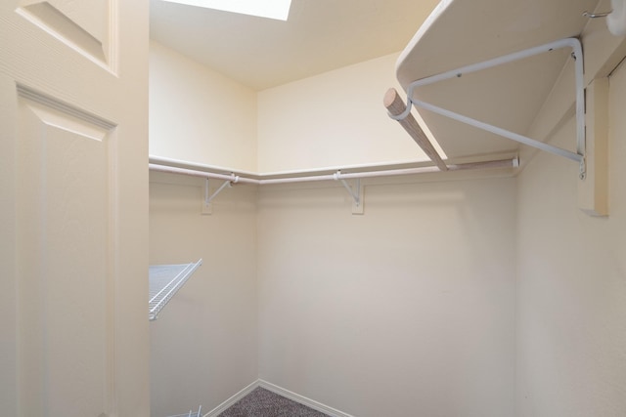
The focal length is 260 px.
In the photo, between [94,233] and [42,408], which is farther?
[94,233]

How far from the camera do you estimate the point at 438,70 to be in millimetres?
557

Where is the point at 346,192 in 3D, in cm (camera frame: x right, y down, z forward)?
(24, -11, 184)

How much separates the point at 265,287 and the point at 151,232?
40.1 inches

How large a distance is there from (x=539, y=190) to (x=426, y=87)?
0.58 metres

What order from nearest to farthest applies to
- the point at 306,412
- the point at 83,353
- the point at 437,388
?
the point at 83,353
the point at 437,388
the point at 306,412

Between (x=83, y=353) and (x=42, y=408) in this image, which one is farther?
(x=83, y=353)

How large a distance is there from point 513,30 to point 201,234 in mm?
1820

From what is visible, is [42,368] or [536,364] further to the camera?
[536,364]

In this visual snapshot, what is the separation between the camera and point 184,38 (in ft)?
4.98

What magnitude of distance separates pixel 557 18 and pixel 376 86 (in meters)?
1.39

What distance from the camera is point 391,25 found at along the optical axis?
1.38 m

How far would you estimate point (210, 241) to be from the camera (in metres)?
1.85

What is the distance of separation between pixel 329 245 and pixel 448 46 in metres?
1.55

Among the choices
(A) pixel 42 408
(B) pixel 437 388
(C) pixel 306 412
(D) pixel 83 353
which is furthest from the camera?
(C) pixel 306 412

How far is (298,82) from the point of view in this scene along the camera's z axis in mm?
2018

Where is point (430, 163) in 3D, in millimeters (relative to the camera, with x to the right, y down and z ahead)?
(605, -231, 1315)

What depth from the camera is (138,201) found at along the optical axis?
0.63m

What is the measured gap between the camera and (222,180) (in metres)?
1.81

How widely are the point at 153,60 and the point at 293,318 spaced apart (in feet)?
6.59

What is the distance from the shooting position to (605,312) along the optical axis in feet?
1.40

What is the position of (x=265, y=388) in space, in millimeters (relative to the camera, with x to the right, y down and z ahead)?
(-398, 1511, 2152)

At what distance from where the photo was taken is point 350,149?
5.99 ft
